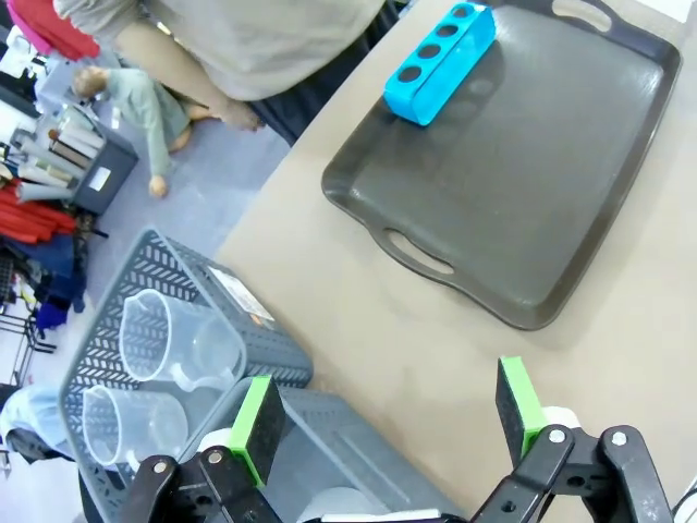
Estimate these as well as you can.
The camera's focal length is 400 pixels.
pixel column 101, row 361 observed depth (cm)	44
depth of pixel column 350, row 240 (cm)	44
farther target (pixel column 155, row 301, pixel column 85, row 226)	pixel column 85, row 226
